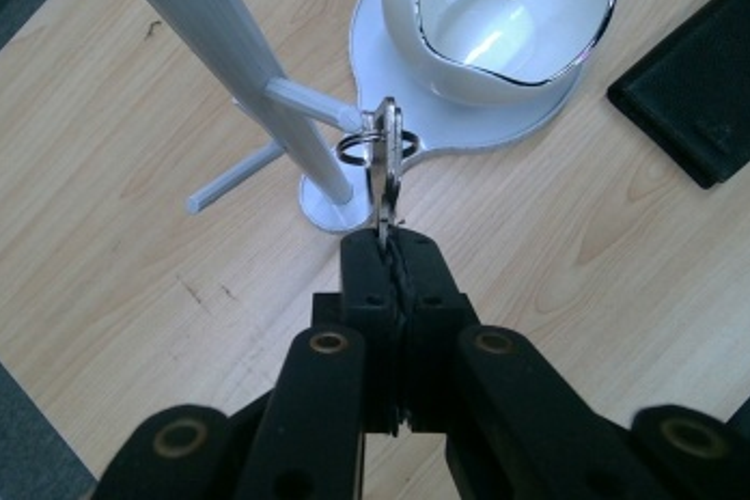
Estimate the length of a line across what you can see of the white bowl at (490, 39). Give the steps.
True size ≈ 11.3 cm
Opposite edges: (395, 44), (595, 44)
Size in pixels = 595 - 395 = 200 px
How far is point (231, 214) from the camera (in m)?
0.35
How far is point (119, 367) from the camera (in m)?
0.35
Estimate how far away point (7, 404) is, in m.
1.01
